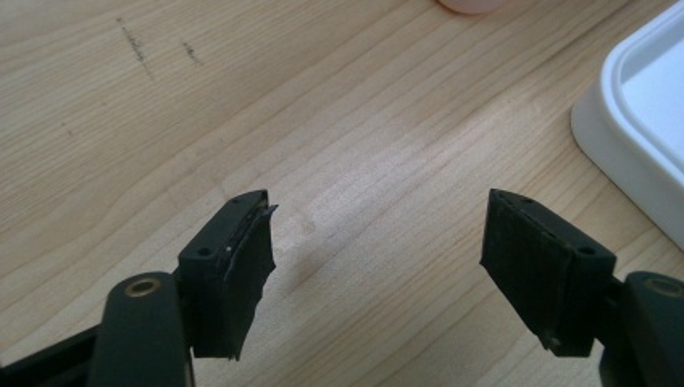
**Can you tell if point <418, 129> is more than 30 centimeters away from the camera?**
no

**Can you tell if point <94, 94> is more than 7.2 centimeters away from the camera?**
yes

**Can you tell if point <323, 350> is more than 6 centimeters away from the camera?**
yes

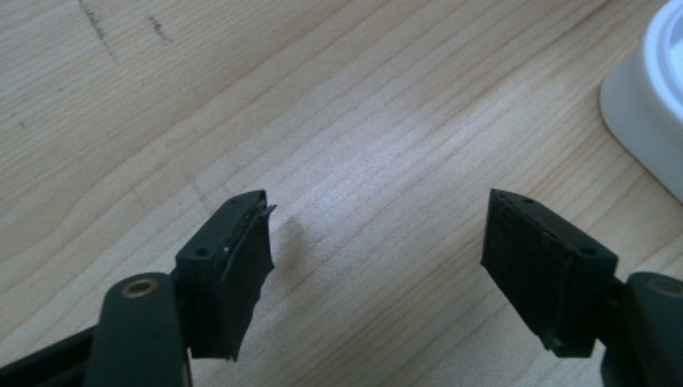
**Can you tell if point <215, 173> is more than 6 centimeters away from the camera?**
yes

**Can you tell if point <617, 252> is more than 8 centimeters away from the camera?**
yes

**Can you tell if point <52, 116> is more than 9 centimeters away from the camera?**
yes

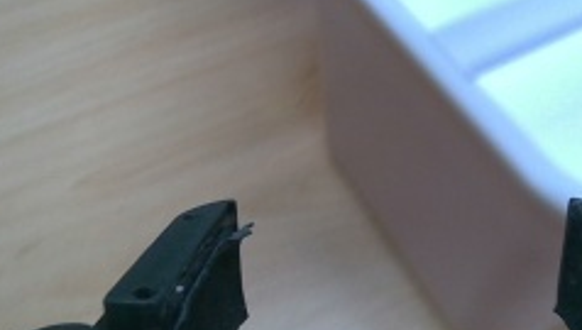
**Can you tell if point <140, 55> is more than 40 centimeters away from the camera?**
no

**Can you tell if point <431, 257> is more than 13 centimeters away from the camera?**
yes

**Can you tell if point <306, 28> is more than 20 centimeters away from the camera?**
yes

